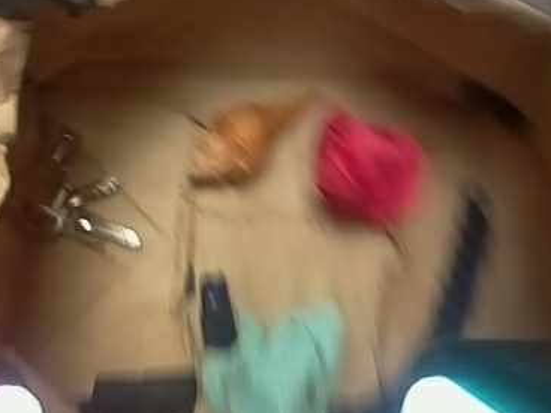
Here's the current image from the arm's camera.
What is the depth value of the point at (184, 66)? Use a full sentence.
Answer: Measured from the camera, the point at (184, 66) is 10.3 inches away.
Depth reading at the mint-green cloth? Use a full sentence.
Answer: From the lens, the mint-green cloth is about 7.3 inches away.
